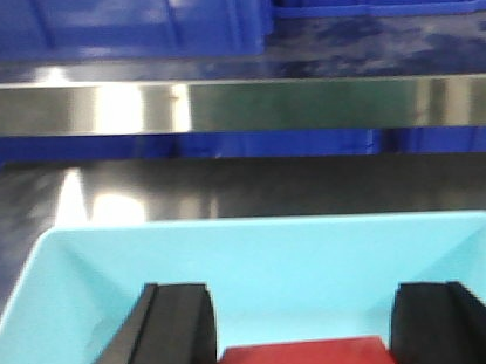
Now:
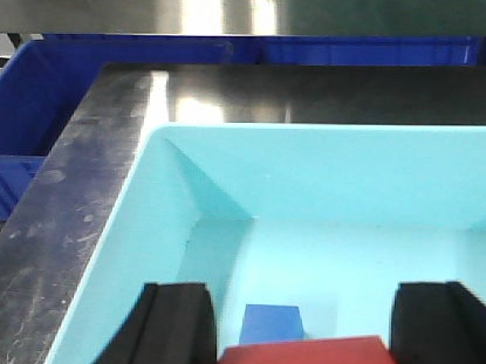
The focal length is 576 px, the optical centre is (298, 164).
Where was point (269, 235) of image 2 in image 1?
hidden
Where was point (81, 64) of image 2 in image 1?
out of view
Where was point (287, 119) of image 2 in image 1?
[190, 213]
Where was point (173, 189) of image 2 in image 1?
[69, 293]
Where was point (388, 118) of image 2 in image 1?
[288, 207]
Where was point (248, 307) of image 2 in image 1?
out of view
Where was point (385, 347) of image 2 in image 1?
on the gripper
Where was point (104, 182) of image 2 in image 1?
out of view
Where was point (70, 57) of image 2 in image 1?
out of view
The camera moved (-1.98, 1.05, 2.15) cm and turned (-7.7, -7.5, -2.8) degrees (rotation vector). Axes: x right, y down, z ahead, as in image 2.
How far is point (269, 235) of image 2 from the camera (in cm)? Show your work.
Match in image 1: hidden, so can't triangulate
Depth ≈ 44.6 cm
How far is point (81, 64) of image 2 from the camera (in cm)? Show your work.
Match in image 1: out of view, so can't triangulate
Depth ≈ 110.1 cm
